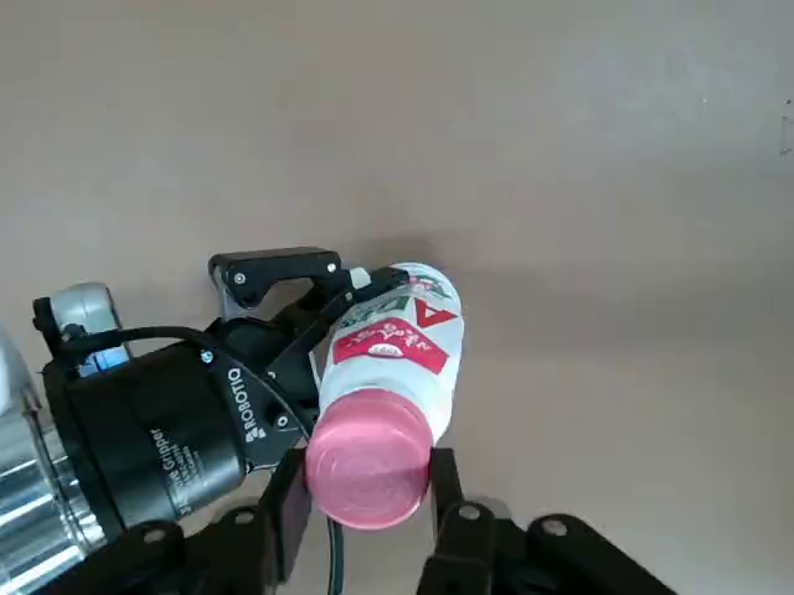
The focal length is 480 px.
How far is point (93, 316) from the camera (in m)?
0.244
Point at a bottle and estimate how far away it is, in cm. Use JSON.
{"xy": [387, 387], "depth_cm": 16.4}
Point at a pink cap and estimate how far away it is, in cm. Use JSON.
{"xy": [367, 455], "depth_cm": 14.4}
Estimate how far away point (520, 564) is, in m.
0.098
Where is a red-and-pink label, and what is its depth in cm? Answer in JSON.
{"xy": [390, 337], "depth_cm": 19.2}
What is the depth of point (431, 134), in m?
0.309
